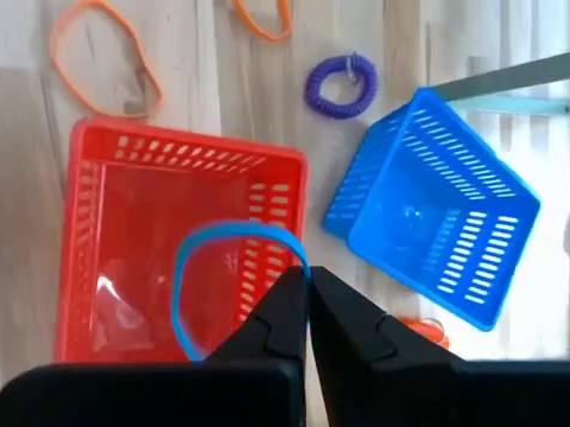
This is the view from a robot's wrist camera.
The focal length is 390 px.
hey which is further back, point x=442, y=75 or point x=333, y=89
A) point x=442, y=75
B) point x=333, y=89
A) point x=442, y=75
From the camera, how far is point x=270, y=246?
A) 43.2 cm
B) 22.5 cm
B) 22.5 cm
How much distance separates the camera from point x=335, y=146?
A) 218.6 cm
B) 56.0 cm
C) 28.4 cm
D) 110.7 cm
C) 28.4 cm
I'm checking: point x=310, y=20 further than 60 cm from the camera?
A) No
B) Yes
A) No
